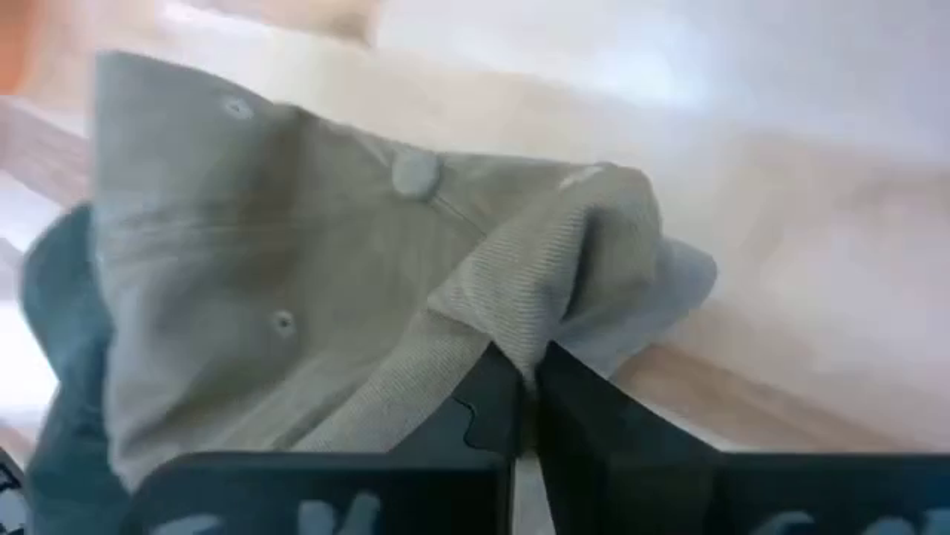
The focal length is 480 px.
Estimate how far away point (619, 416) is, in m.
0.068
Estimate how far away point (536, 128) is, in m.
0.165
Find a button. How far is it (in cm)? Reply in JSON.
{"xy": [413, 162], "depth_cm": 15.7}
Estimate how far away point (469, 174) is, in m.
0.151
